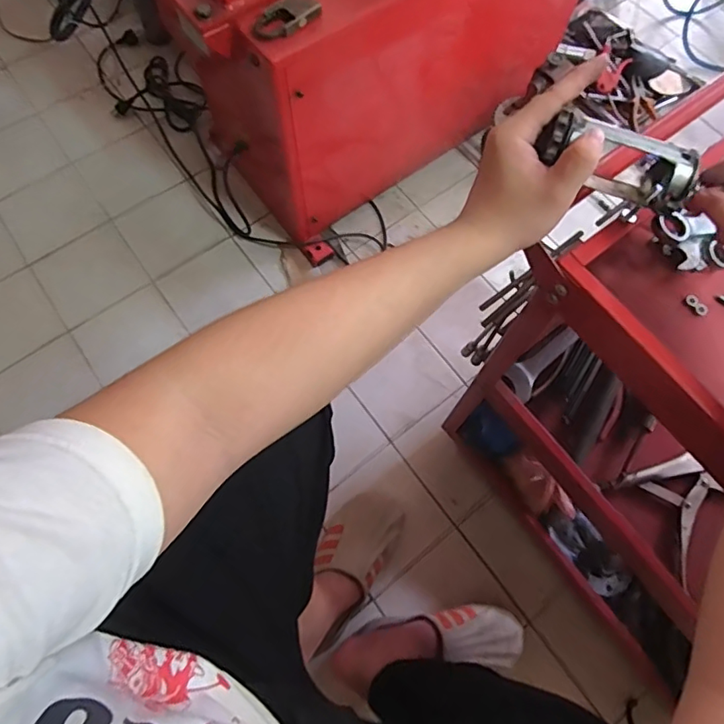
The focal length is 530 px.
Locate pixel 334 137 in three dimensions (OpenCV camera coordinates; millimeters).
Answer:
(-69, -581, 1322)

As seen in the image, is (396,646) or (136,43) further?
(136,43)

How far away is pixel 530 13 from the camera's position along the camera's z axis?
3.712 feet

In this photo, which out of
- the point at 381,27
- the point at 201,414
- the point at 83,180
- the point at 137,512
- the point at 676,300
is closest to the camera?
the point at 137,512

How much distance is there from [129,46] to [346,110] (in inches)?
27.45

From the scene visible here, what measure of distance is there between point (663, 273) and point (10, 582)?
1.722 ft

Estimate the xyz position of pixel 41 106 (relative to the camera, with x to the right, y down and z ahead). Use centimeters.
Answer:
(-83.9, -67.4, 135.7)

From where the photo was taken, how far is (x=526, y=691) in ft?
2.139

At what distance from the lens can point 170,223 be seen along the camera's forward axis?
51.38 inches

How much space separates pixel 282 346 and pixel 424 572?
0.821 m

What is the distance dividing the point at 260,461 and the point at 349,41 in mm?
683

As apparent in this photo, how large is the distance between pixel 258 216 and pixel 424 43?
1.867ft

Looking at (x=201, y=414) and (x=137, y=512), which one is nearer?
(x=137, y=512)

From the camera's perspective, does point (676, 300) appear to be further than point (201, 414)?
Yes

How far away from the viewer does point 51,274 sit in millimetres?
1223

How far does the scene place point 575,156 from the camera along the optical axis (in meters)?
0.352

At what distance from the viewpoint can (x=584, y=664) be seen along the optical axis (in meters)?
0.937

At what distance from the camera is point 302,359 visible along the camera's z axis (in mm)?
346

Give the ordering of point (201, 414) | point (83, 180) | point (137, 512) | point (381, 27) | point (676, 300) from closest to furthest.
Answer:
point (137, 512) → point (201, 414) → point (676, 300) → point (381, 27) → point (83, 180)

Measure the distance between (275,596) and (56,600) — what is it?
342mm

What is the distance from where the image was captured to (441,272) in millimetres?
383

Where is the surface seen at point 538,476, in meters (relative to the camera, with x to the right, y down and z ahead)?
(0.300, 0.191, 0.910)

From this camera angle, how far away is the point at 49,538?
0.242m
